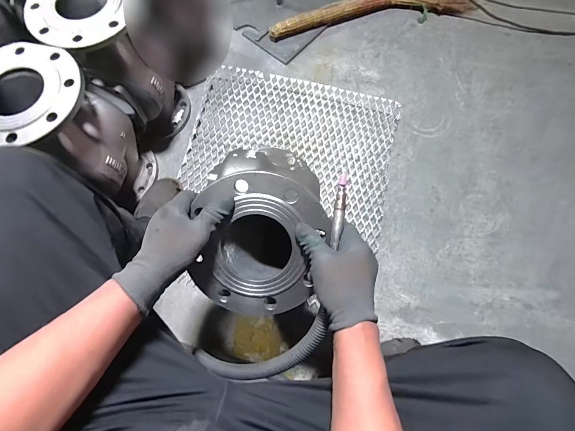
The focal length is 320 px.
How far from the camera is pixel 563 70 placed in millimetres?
1019

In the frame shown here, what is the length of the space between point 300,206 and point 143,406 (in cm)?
30.1

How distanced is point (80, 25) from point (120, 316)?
55.7 centimetres

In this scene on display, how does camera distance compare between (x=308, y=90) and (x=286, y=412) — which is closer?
(x=286, y=412)

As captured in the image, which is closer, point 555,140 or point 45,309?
point 45,309

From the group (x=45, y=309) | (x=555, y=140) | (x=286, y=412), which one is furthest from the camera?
(x=555, y=140)

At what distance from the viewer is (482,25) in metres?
1.037

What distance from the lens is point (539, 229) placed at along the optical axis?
0.882m

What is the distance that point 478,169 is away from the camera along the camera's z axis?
3.015ft

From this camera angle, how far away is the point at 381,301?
0.819 m

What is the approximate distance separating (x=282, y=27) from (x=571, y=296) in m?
1.071

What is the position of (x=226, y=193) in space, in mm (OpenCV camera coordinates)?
(-82, -31, 431)

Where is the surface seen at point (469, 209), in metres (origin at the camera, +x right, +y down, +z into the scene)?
(0.488, -0.019, 0.886)

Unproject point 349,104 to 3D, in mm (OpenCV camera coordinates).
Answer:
(174, -315, 898)

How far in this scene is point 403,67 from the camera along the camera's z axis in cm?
99.3

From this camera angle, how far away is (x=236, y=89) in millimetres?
909

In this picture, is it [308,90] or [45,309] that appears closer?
[45,309]

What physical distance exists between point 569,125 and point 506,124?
18.8 cm

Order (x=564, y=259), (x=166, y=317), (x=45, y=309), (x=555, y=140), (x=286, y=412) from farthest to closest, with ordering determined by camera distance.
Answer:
(x=555, y=140) → (x=564, y=259) → (x=166, y=317) → (x=286, y=412) → (x=45, y=309)

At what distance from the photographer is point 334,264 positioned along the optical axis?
40.3 cm

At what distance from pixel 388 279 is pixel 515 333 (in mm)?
320

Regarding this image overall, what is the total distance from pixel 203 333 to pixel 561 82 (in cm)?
128.3

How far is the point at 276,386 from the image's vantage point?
44.8 centimetres
